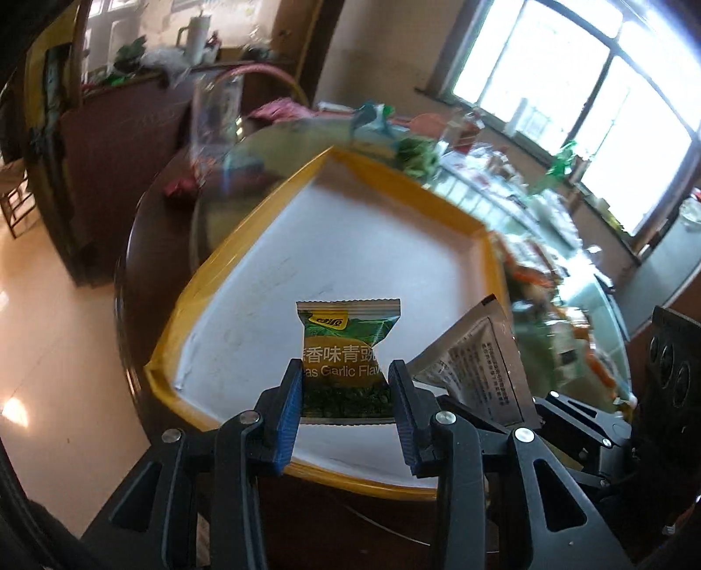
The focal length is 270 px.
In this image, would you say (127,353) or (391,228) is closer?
(127,353)

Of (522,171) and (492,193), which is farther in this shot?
(522,171)

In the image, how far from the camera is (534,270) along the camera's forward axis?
0.28 metres

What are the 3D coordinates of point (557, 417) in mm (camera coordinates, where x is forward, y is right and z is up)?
(107, 120, -69)

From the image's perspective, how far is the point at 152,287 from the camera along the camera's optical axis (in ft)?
0.67

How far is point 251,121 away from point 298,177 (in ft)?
1.48

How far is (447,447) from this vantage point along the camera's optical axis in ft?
0.21

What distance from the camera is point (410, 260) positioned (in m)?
0.26

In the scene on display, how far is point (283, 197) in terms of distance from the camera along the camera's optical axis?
0.740 feet

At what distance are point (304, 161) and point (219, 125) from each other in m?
0.15

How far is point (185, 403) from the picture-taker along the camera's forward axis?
0.406ft

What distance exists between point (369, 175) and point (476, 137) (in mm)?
699

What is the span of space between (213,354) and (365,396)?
98mm

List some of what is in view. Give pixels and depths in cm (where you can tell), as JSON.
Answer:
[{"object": "yellow-rimmed white tray", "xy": [351, 246], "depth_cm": 24.5}, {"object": "glass tabletop", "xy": [586, 297]}, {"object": "pea packet", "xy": [345, 354], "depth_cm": 11.6}]

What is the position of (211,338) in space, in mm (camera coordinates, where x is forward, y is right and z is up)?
(153, -85, -26)

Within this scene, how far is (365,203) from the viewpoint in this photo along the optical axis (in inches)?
11.53

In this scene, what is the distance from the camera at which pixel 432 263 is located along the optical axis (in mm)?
269

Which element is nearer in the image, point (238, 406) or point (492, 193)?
point (238, 406)
